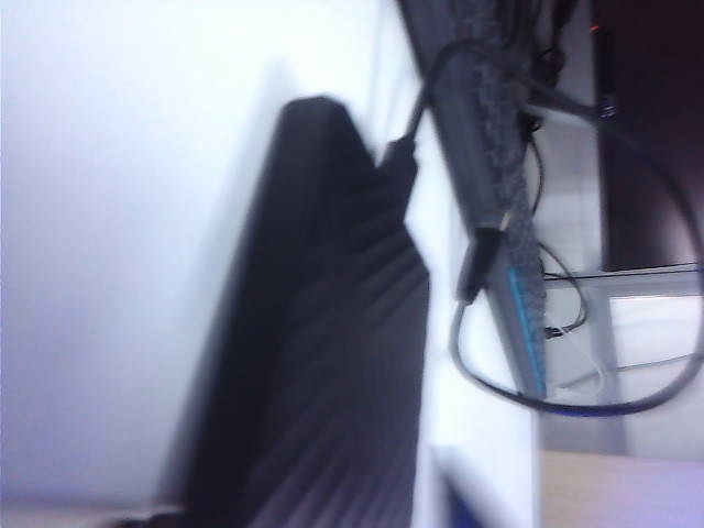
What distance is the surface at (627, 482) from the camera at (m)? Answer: around 0.587 m
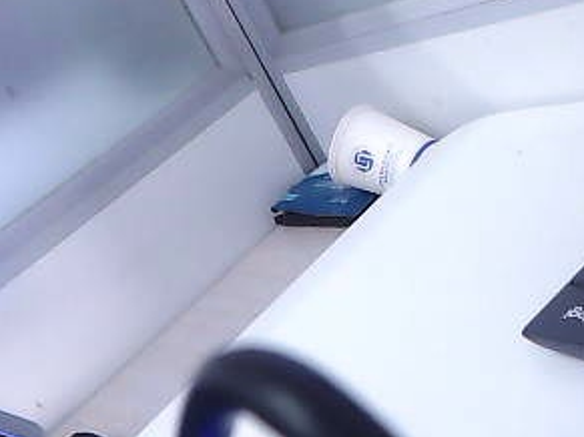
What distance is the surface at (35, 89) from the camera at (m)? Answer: around 0.771 m
